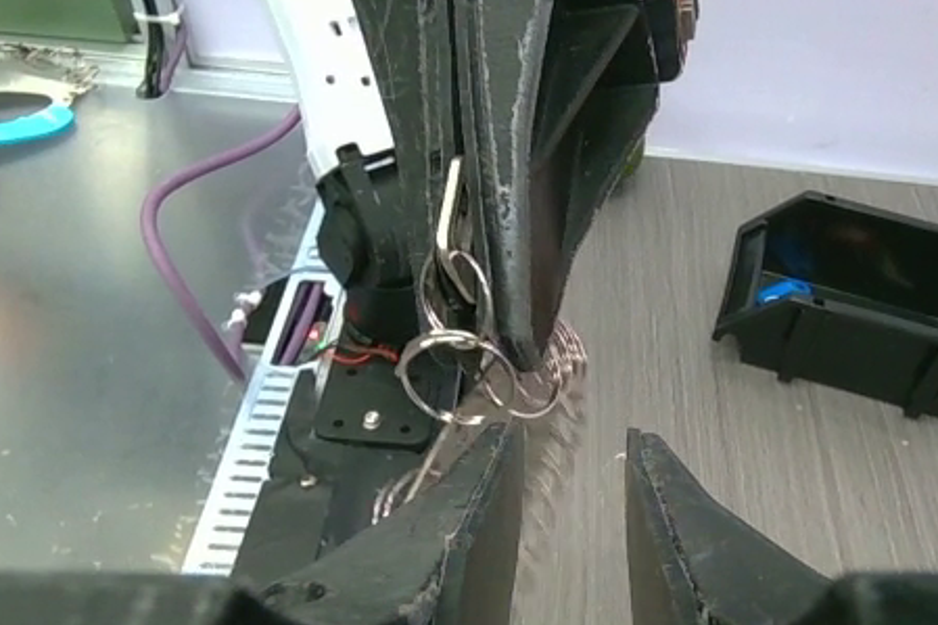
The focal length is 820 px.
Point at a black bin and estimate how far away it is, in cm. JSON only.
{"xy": [822, 306], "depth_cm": 50.9}
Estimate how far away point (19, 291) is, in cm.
54.0
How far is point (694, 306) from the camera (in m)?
0.606
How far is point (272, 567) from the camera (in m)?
0.434
